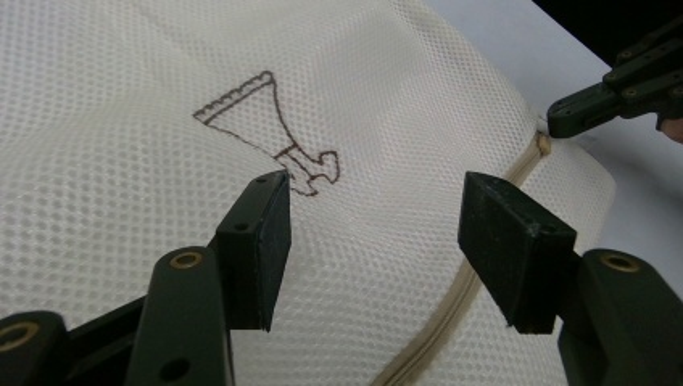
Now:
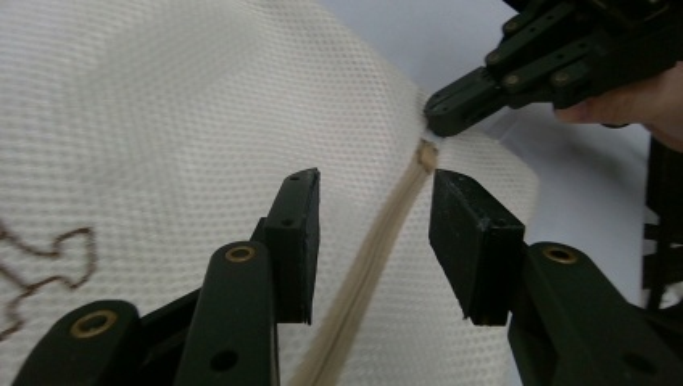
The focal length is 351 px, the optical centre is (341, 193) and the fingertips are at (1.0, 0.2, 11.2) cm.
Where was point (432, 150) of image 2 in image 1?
[548, 141]
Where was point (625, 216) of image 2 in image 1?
out of view
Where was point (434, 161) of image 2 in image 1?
[549, 150]
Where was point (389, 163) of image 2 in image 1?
[510, 147]
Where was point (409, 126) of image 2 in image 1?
[527, 123]
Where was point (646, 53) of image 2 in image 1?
out of view
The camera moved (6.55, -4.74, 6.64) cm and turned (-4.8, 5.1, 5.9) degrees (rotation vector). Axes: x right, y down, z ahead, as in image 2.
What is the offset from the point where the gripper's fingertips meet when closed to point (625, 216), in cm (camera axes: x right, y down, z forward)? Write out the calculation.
Match in image 1: out of view, so can't triangulate
Depth ≈ 24.4 cm
Right of the camera ≈ 20.0 cm
Down from the camera ≈ 1.6 cm
Offset = (right, down, depth) - fingertips = (20.0, 1.6, 24.4) - (1.0, 0.2, 11.2) = (19.0, 1.4, 13.2) cm
Between the fingers? no
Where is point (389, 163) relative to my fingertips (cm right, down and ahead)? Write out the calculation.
Match in image 1: (510, 147)
Lens distortion: small
Without the rotation = (510, 147) rotated by (4.8, -5.1, -5.9) degrees = (469, 104)
Shift in x = 469 - 389 = 80 px
Pixels from centre = 469 - 341 = 128 px
Depth = (focal length × move right - pixels from centre × move ahead) / shift = (351 × 6.55 - 128 × 6.64) / 80 = (2299.05 - 849.92) / 80 = 1449.13 / 80 = 18.1 cm
Right of the camera = (x - centre x) × depth / focal length = (389 - 341) × 18.1 / 351 = 2.5 cm
Down from the camera = (y - centre y) × depth / focal length = (163 - 193) × 18.1 / 351 = -1.5 cm
Offset = (right, down, depth) - fingertips = (2.5, -1.5, 18.1) - (1.0, 0.2, 11.2) = (1.5, -1.7, 6.9) cm
Between the fingers? no
